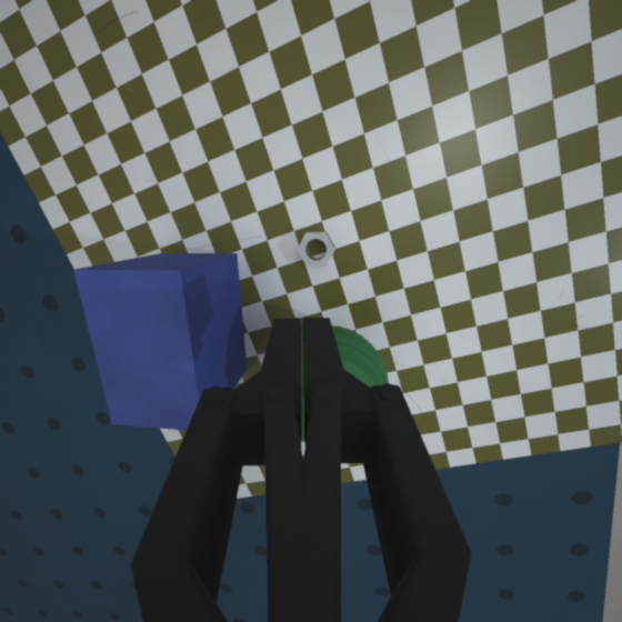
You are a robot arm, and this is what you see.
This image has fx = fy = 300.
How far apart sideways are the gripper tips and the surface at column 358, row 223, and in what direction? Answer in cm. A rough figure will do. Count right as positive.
+3
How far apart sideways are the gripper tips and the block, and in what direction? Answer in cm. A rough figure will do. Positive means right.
-6
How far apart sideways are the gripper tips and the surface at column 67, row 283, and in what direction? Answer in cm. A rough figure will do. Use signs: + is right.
-17
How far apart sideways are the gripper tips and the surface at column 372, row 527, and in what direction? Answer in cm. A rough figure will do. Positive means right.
+5
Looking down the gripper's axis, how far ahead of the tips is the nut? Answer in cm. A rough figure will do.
8
